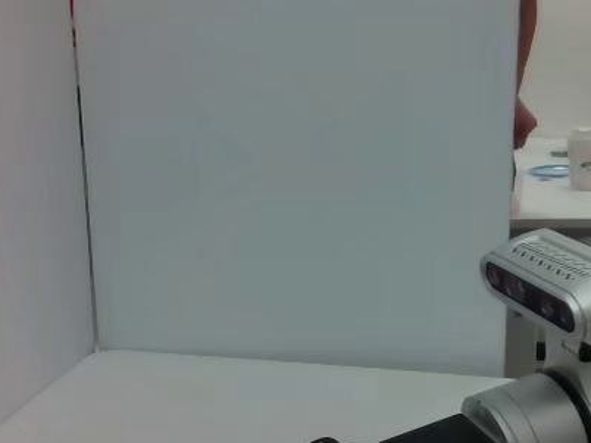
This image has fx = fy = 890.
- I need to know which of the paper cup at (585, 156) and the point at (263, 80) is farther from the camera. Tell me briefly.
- The paper cup at (585, 156), it's more distant.
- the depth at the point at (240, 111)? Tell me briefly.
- I'd estimate 0.812 meters.
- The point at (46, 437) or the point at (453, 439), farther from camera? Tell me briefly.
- I'd go with the point at (46, 437).
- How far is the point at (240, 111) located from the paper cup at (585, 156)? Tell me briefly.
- 1.212 meters
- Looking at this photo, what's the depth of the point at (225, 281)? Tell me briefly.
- 0.854 meters from the camera.
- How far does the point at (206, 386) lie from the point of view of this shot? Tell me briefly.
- Approximately 0.797 meters.
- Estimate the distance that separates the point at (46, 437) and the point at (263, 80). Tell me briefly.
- approx 0.356 meters
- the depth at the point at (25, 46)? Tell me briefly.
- Roughly 0.750 meters.
